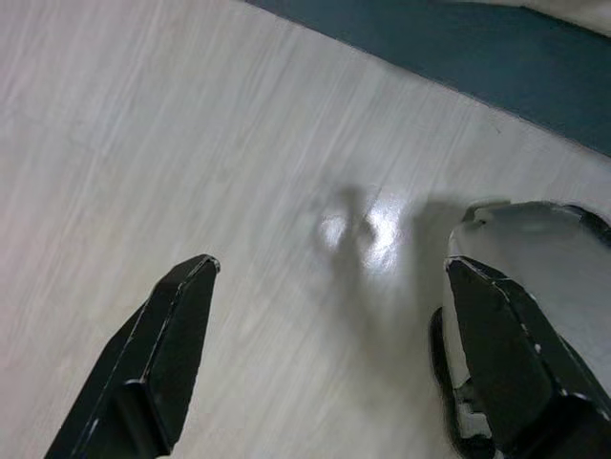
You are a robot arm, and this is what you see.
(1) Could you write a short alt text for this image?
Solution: Black gripper fingers above a pale, shiny surface beside a greyish-white object.
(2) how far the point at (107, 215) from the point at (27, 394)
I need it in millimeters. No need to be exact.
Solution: Approximately 295 mm
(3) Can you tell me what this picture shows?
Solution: Two black gripper fingers are over a pale, streaked surface, with a greyish-white object with black edges by the right finger and a dark blue-green strip along the top.
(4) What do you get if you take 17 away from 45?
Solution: It's 28.
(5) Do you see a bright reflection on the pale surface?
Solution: Yes, near the middle.
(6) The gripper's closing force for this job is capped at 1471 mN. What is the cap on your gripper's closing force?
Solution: The closing force is capped at 1471 mN.
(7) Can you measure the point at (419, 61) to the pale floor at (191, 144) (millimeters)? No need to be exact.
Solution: Approximately 327 mm
